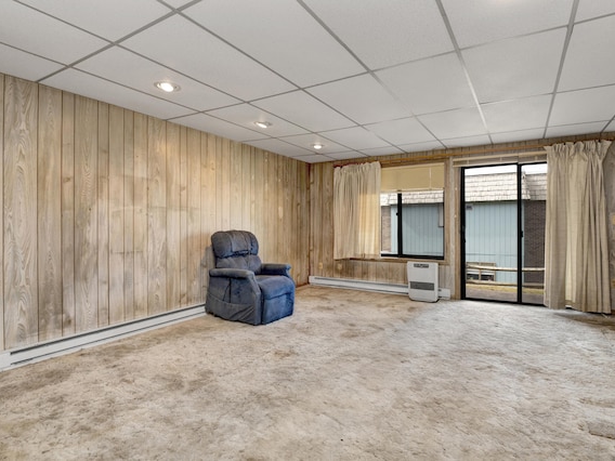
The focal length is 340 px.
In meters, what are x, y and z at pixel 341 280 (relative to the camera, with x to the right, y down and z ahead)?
(0.64, 0.94, 6.37)

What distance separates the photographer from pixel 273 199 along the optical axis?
5.81m

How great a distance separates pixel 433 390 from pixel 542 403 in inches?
26.6

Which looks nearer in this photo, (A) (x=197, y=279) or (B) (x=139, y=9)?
(B) (x=139, y=9)

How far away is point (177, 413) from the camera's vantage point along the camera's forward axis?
2081 millimetres

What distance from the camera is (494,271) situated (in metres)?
7.79

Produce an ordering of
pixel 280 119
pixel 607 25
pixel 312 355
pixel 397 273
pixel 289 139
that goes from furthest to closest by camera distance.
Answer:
pixel 397 273
pixel 289 139
pixel 280 119
pixel 312 355
pixel 607 25

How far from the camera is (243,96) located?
3.23 meters

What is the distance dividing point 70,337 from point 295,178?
14.1ft

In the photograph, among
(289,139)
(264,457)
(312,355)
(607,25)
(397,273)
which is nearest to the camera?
(264,457)

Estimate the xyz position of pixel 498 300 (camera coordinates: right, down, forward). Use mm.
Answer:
(2947, 1076, 5255)

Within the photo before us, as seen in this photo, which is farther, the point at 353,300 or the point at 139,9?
the point at 353,300

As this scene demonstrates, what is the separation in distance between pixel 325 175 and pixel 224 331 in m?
3.82

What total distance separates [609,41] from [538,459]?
258 centimetres

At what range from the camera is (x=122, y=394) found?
2.31 meters

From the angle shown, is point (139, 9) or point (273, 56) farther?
point (273, 56)

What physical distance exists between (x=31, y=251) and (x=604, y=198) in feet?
21.0

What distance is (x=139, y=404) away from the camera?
2.19 meters

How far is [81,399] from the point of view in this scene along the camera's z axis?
88.2 inches

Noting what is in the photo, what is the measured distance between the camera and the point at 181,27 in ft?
6.86

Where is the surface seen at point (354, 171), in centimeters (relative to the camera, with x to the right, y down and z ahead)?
(86, -108, 620)

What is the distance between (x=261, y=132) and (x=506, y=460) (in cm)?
404

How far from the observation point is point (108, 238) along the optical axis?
11.3 ft
